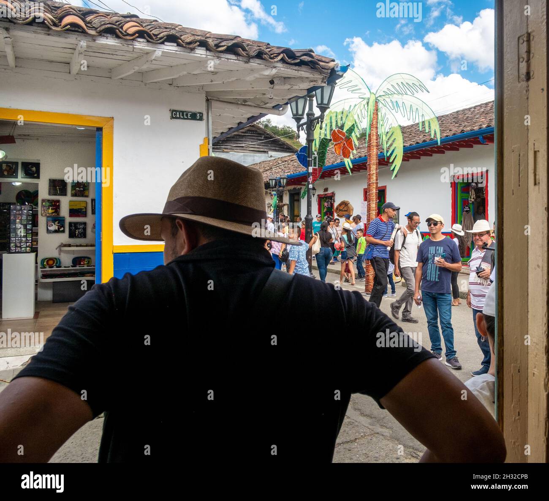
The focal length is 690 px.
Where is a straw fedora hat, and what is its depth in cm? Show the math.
Location: (211, 201)
Opposite edges: (120, 219), (264, 194)
Apparent size = √((264 − 120)² + (219 − 194)²) = 146 px
Physical size ≈ 27.0 cm
Depth = focal length × physical size ÷ apparent size = 690 × 27.0 ÷ 146 = 127.6 cm
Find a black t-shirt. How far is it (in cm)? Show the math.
Location: (220, 361)
Opposite edges: (32, 361), (428, 357)
Apparent size = √((428 − 32)² + (361 − 357)²) = 396 px
Physical size ≈ 69.9 cm
Depth = focal length × physical size ÷ apparent size = 690 × 69.9 ÷ 396 = 121.8 cm
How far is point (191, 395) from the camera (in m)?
1.221
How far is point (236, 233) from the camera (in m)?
1.262
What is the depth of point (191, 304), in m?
1.227
